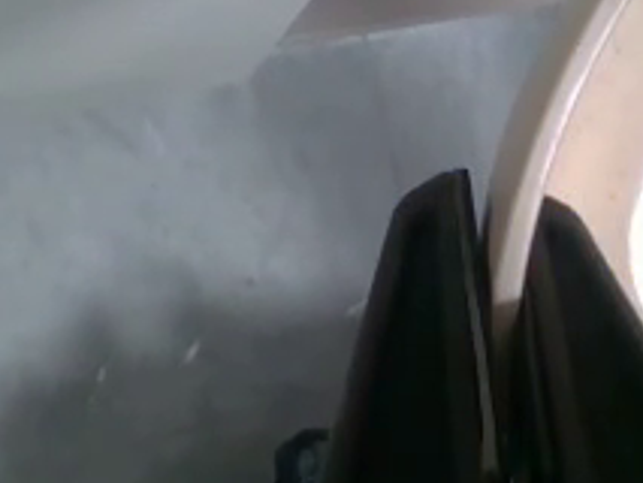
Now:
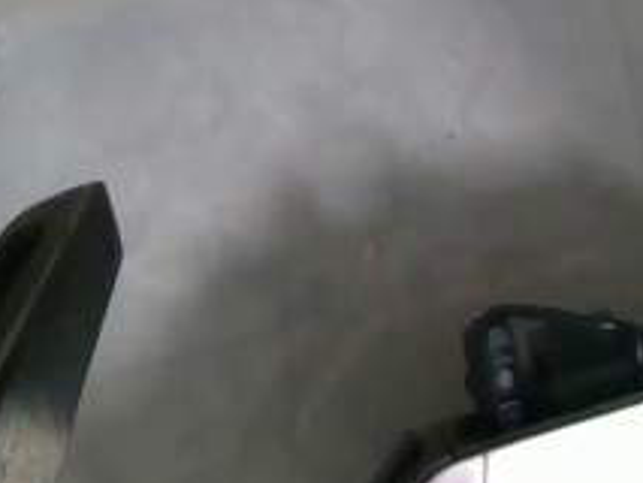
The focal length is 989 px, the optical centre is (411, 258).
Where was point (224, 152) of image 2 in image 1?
[31, 287]
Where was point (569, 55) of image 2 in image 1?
[356, 216]
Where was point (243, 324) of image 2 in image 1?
[36, 456]
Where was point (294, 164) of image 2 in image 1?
[99, 302]
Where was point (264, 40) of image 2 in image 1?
[78, 184]
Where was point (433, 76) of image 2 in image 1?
[235, 228]
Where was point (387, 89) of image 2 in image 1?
[193, 236]
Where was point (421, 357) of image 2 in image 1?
out of view
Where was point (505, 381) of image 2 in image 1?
out of view
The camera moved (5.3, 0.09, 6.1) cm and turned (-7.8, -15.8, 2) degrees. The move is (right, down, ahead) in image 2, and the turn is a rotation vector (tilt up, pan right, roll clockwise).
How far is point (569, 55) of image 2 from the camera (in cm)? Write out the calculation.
Same point in image 1: (356, 216)
Lens distortion: small
Corrected for the turn = (356, 216) rotated by (7.8, 15.8, -2) degrees = (630, 73)
Parallax in x = 630 - 569 = 61 px
Pixels from centre = 630 - 411 = 219 px
Depth = (focal length * move right - pixels from centre * move ahead) / parallax = (989 * 5.3 - 219 * 6.1) / 61 = (5241.7 - 1335.9) / 61 = 3905.8 / 61 = 64.0 cm
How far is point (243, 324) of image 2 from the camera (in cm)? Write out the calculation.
Same point in image 1: (36, 456)
Lens distortion: small
Corrected for the turn = (36, 456) rotated by (7.8, 15.8, -2) degrees = (333, 318)
Parallax in x = 333 - 243 = 90 px
Pixels from centre = 333 - 411 = -78 px
Depth = (focal length * move right - pixels from centre * move ahead) / parallax = (989 * 5.3 - (-78) * 6.1) / 90 = (5241.7 - (-475.8)) / 90 = 5717.5 / 90 = 63.5 cm
